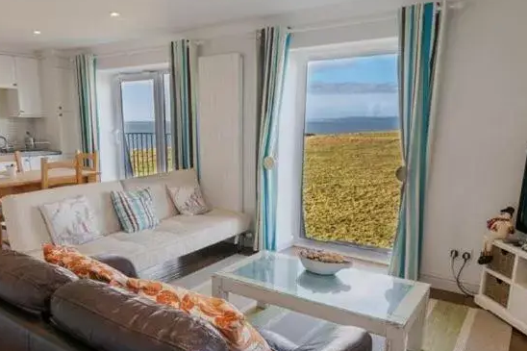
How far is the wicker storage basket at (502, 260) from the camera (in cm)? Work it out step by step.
Opposite edges: (486, 265), (512, 274)
Physical size ≈ 18.6 cm
Apparent size = √((512 - 486)² + (274 - 265)²) = 28 px
Focal length ≈ 410 px
Depth = focal length × physical size / apparent size = 410 × 18.6 / 28 = 272.4 cm
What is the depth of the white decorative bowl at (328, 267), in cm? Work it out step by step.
Opposite edges: (300, 260), (350, 266)
Physical size ≈ 30.8 cm
Apparent size = √((350 - 300)² + (266 - 260)²) = 50 px
Depth = focal length × physical size / apparent size = 410 × 30.8 / 50 = 252.6 cm
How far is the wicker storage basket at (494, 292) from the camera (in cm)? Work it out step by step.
Opposite edges: (482, 282), (508, 296)
Physical size ≈ 20.3 cm
Apparent size = √((508 - 482)² + (296 - 282)²) = 30 px
Depth = focal length × physical size / apparent size = 410 × 20.3 / 30 = 277.4 cm
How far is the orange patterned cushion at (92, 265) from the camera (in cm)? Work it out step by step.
Opposite edges: (42, 248), (127, 284)
Physical size ≈ 37.5 cm
Apparent size = √((127 - 42)² + (284 - 248)²) = 92 px
Depth = focal length × physical size / apparent size = 410 × 37.5 / 92 = 167.1 cm
